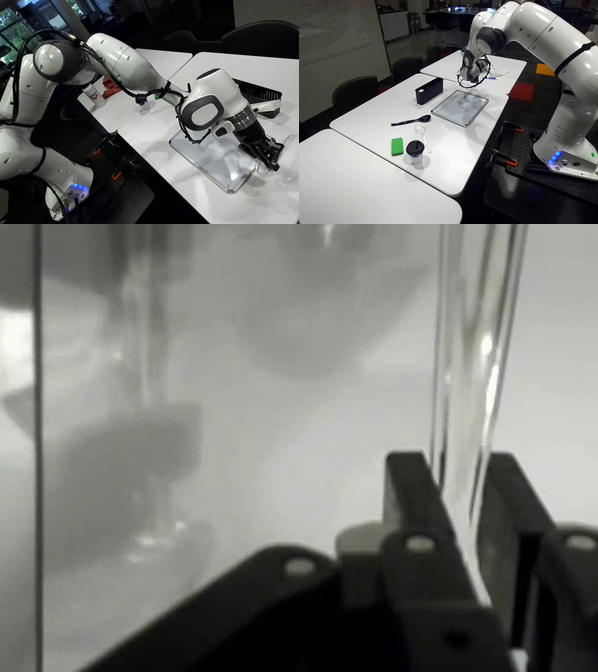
the spot at pixel [271, 568] depth estimate ... 0.120 m
spatial distance the spot at pixel [271, 568] to the spot at pixel [468, 334] ... 0.187 m
viewer distance to the spot at pixel [447, 461] ... 0.305 m
spatial distance the spot at pixel [442, 261] to the spot at pixel [447, 461] ... 0.075 m
depth at the spot at pixel [476, 323] ... 0.287 m
the spot at pixel [468, 334]-the spot at pixel [141, 493] closer to camera ... the spot at pixel [141, 493]
straight-line distance the spot at pixel [253, 259] to the spot at pixel [141, 493] ... 0.071 m
